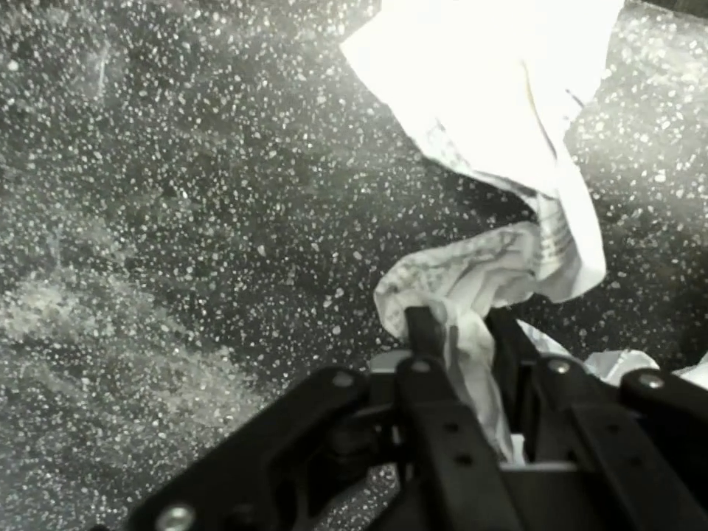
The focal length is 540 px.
[request] How far is the crumpled white paper located at (x=484, y=273) from me, looking through this camera, in cm?
[reply] 16.5 centimetres
[request] I want to know how far pixel (x=451, y=285) is from pixel (x=119, y=140). Measure in cm.
[reply] 17.0 centimetres
[request] Say the depth of pixel (x=451, y=285). Measure in cm.
[reply] 16.6 centimetres
[request] Which one's further back, pixel (x=667, y=123) or pixel (x=91, y=178)?
[reply] Pixel (x=91, y=178)
